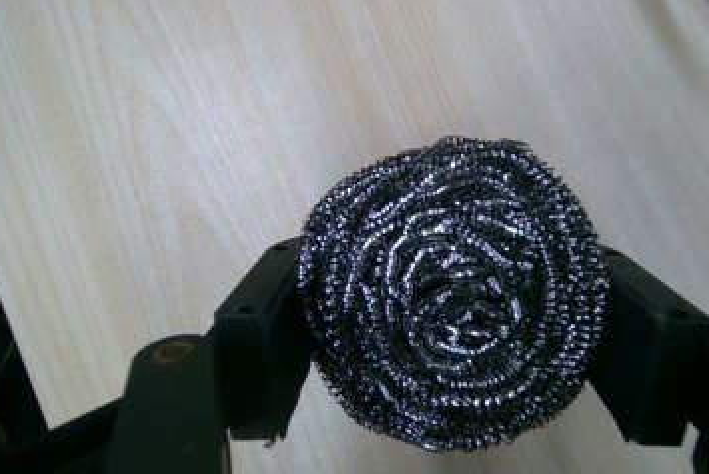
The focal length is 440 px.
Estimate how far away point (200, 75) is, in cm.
13.6
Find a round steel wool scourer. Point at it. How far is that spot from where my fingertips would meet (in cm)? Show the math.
Where the fingertips would meet: pixel (431, 259), depth ~ 11.2 cm
Round steel wool scourer: pixel (454, 285), depth ~ 6.1 cm
Ahead = object depth - fingertip depth = 6.1 - 11.2 = -5.1 cm
Right of the fingertips ~ -0.1 cm
Down from the fingertips ~ 0.1 cm
Distance = sqrt(ahead**2 + right**2 + down**2) = sqrt((-5.1)**2 + (-0.1)**2 + 0.1**2) = 5.1 cm
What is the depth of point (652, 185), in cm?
12.4
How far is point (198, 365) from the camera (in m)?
0.061
